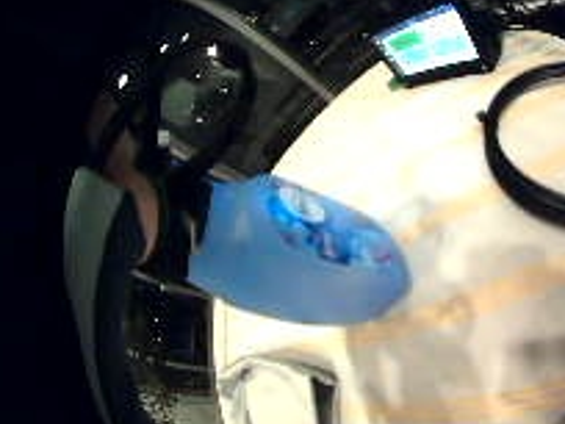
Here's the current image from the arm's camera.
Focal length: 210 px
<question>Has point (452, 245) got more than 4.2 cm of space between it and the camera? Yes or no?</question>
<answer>yes</answer>
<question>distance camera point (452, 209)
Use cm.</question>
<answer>It's roughly 11 cm from the lens.</answer>
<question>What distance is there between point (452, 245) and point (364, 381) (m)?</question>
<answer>Close to 0.13 m.</answer>
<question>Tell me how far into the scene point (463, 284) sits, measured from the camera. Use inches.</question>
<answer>Approximately 3 in.</answer>
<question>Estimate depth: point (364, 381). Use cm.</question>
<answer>Point (364, 381) sits about 13 cm away.</answer>
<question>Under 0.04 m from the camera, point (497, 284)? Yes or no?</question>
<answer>no</answer>
